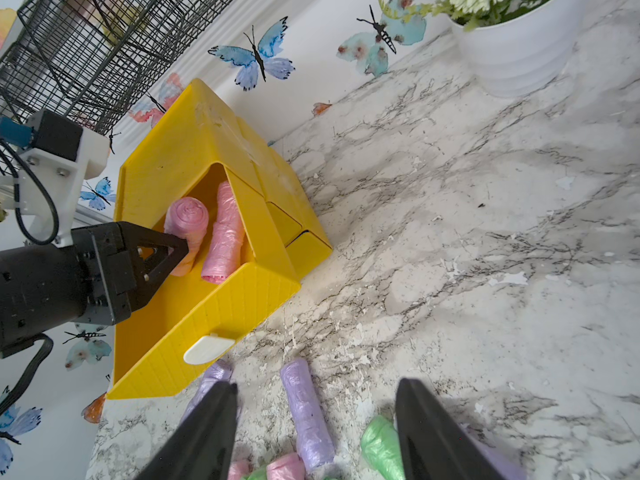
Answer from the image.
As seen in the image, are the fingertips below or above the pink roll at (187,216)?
The fingertips appear below the pink roll at (187,216) in the image.
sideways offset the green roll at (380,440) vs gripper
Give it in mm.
Around 68 mm to the right.
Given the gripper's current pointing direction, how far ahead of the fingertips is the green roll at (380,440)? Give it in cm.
The green roll at (380,440) is 10.8 cm ahead.
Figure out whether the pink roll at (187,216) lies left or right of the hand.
Left!
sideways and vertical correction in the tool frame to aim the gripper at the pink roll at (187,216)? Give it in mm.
It's 120 mm to the left and 28 mm down in the gripper's frame.
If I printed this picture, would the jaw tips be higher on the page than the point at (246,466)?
Yes.
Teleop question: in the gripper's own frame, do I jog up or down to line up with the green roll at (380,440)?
Shift down.
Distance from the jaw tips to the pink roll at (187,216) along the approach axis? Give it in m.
0.201 m forward.
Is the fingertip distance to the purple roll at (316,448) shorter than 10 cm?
no
